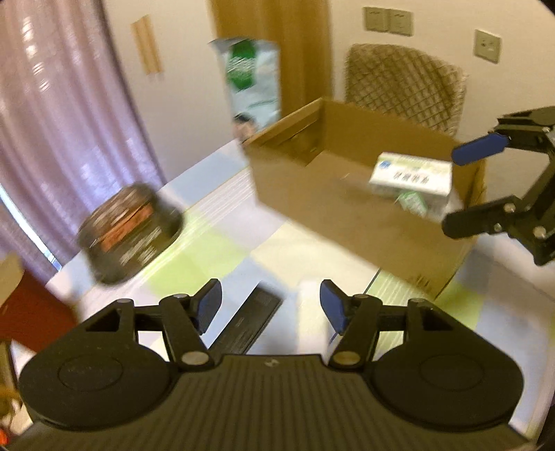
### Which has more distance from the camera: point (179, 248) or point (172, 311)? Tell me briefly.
Point (179, 248).

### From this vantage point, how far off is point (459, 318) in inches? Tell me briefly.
The camera is 10.3 inches from point (459, 318).

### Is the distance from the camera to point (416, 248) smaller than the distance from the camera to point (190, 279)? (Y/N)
Y.

